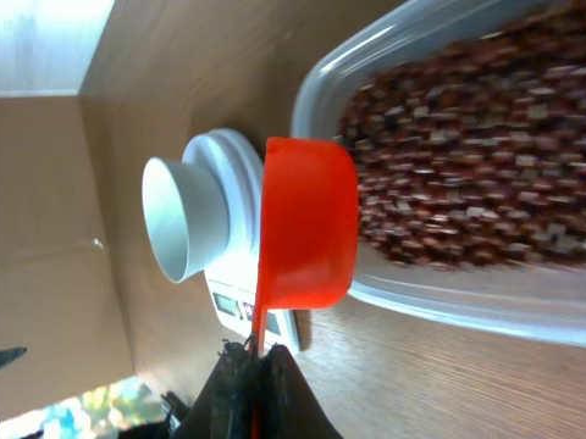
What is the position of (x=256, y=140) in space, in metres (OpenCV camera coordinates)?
(-0.034, -0.074, 0.372)

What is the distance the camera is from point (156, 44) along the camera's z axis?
0.53 meters

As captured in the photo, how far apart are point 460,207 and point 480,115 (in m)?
0.04

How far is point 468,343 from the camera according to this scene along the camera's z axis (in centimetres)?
23.4

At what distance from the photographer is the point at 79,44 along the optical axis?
779 millimetres

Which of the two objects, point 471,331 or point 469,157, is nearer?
point 469,157

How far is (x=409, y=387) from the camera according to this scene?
276 mm

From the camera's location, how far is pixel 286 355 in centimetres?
8.5

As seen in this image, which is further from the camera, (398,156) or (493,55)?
(398,156)

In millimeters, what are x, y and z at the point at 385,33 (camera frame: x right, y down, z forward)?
(35, -71, 153)

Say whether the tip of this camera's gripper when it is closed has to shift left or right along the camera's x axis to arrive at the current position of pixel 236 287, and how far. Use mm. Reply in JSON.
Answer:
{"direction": "left", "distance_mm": 53}

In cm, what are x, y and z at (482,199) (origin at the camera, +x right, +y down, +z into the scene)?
(7.5, -0.8, 16.3)

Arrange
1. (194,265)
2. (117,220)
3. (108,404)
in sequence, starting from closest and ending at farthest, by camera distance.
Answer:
1. (194,265)
2. (117,220)
3. (108,404)

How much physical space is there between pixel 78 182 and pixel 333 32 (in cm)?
98.8

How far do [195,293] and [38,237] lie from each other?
0.67 m

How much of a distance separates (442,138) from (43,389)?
118.6cm

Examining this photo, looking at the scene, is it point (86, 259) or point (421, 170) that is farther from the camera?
point (86, 259)

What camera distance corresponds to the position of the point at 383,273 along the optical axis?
193 mm

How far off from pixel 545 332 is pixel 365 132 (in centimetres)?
11.0

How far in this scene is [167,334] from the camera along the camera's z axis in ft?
2.43

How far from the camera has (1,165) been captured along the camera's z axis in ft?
3.10

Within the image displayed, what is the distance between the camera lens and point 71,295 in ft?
3.38

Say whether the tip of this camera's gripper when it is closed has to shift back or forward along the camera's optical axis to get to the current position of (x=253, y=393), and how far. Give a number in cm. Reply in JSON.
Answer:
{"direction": "back", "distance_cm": 1.9}

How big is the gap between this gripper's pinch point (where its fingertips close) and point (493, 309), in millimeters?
91

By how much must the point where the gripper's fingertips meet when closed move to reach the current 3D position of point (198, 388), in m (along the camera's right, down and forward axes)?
(-0.153, 0.250, 0.561)

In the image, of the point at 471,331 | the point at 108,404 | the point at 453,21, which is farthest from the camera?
the point at 108,404

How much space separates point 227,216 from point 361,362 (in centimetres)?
16.6
